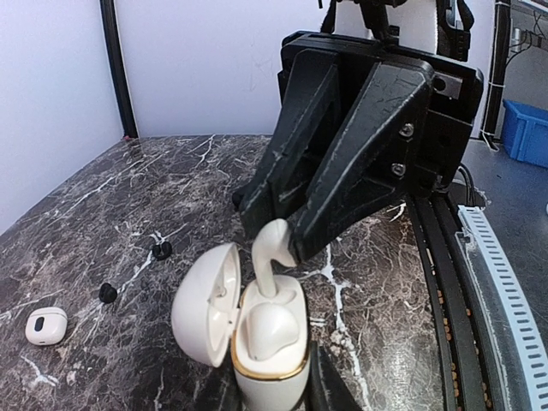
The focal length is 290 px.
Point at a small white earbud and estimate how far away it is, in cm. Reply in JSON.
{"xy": [272, 327], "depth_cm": 7.5}
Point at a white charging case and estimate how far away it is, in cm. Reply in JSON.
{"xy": [46, 323], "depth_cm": 23.0}
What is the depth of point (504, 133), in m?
0.558
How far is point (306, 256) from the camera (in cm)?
9.2
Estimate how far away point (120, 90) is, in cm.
75.0
